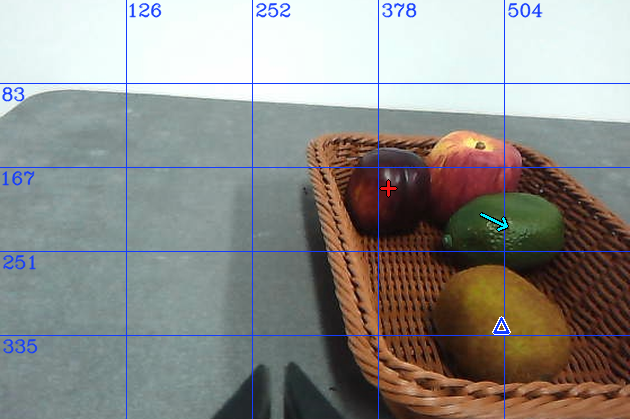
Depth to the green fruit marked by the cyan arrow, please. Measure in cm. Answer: 32.8 centimetres
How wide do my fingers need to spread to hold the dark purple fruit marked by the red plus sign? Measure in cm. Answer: 6.1 centimetres
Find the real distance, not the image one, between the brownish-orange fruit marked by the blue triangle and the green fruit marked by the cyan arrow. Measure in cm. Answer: 10.4 centimetres
